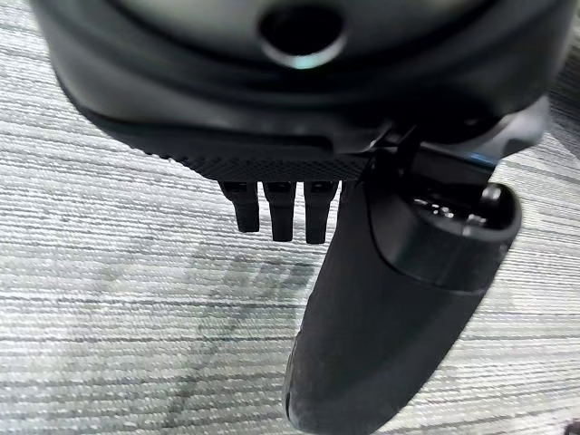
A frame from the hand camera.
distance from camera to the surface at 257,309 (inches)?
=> 8.7
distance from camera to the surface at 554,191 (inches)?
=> 17.1
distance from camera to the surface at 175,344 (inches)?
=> 7.6
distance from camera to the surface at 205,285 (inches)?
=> 8.4
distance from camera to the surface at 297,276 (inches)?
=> 9.5
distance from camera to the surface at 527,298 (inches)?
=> 12.7
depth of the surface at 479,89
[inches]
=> 1.8
